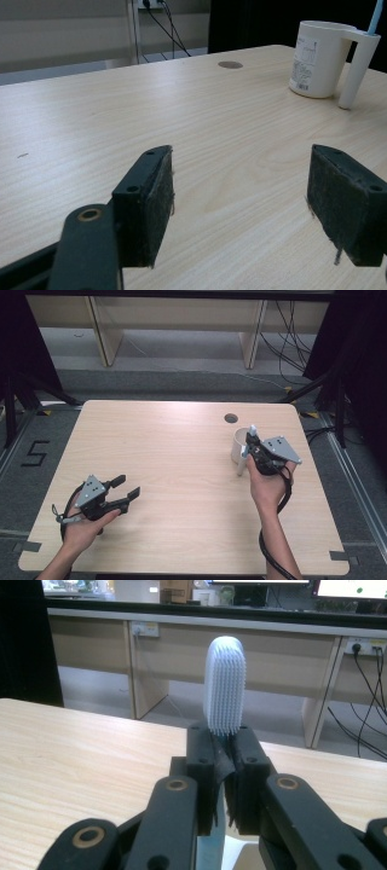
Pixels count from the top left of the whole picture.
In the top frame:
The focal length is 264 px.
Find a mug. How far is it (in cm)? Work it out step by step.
Position in the image: (317, 57)
Edges: (295, 51), (365, 72)
Apparent size = √((365 - 295)² + (72 - 51)²) = 73 px
Actual size ≈ 9.6 cm
Distance = focal length · actual size / apparent size = 264 · 9.6 / 73 = 34.7 cm
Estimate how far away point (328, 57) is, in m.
0.351
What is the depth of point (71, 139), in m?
0.258
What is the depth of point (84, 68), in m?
1.474
